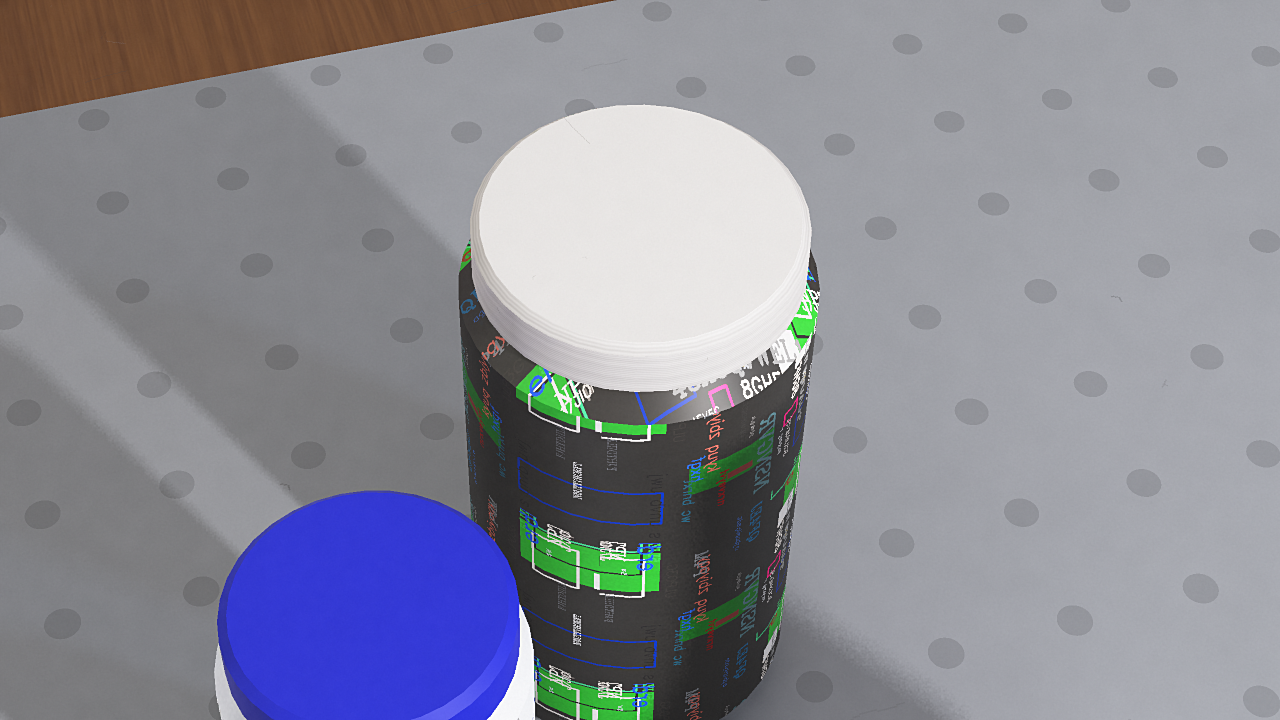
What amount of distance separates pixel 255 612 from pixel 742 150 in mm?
140

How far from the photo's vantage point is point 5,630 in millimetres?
613

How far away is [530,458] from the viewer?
1.682 ft

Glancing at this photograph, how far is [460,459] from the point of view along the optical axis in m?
0.650

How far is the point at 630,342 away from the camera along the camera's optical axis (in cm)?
48.0

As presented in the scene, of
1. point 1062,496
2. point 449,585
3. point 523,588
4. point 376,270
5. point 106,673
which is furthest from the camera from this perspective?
point 376,270

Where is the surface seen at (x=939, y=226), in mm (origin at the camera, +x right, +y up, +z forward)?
(87, 39, 707)

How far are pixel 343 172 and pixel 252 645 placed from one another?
0.269m

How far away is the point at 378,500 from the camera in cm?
49.4

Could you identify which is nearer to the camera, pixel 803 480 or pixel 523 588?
pixel 523 588

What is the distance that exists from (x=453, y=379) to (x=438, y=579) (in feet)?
0.623

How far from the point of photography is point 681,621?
1.805 feet

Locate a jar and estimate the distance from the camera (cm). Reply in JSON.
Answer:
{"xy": [640, 403], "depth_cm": 49.1}

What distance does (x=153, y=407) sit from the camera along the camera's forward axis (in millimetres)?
659

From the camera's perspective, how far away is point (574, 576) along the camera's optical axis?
538mm

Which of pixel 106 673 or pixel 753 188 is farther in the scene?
pixel 106 673

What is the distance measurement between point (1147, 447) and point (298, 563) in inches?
10.60

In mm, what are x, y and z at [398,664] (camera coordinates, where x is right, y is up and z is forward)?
(-47, -59, 469)
